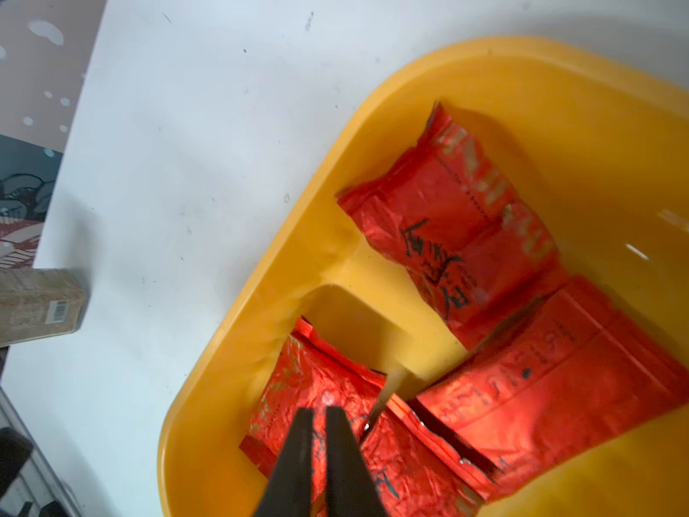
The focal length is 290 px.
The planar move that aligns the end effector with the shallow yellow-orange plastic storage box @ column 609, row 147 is 9.7 cm right and 7.5 cm up.
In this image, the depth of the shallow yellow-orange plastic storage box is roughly 9.7 cm.
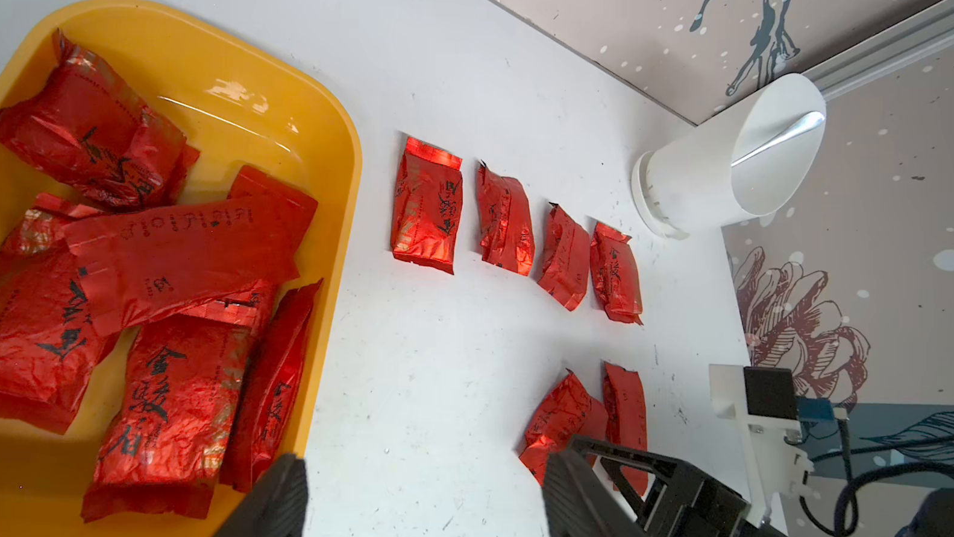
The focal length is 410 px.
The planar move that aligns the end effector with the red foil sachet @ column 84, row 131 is 16.5 cm left and 4.3 cm up.
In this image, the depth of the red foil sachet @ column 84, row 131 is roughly 19.4 cm.
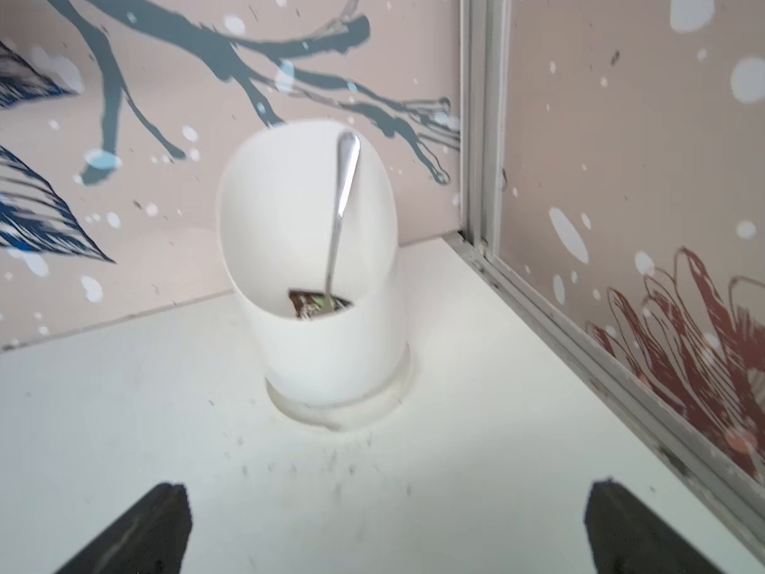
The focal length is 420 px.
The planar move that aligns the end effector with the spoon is 3.0 cm left and 2.2 cm up.
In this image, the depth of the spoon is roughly 31.2 cm.
